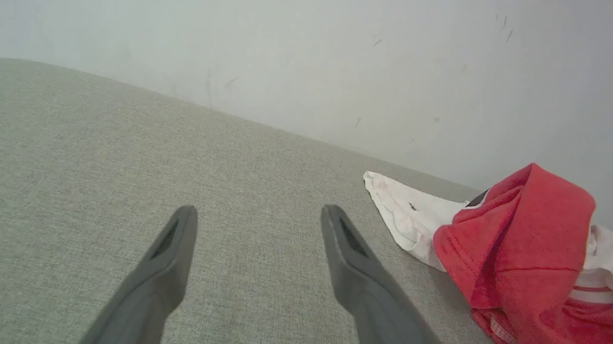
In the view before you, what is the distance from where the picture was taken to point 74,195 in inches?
7.85

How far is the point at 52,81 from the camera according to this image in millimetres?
324

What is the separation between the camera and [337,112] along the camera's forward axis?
1.851ft

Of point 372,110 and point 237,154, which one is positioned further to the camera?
point 372,110

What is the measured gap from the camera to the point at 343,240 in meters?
0.090

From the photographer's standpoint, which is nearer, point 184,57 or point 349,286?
point 349,286

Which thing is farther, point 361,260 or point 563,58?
point 563,58

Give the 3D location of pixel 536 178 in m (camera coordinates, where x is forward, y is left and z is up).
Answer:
(0.235, -0.158, -0.005)

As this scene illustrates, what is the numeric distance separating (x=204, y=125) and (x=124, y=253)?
19.9 centimetres

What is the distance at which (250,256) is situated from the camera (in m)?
0.210

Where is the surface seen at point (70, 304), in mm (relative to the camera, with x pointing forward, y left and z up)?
(148, 119, -67)

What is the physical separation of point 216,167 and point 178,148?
42mm

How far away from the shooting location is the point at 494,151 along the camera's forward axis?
614 mm

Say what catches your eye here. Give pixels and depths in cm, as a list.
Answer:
- garment (544, 281): 19.8 cm

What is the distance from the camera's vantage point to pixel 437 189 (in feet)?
1.358

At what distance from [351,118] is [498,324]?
403mm

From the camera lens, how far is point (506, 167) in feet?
2.081

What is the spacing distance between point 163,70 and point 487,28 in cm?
50.6
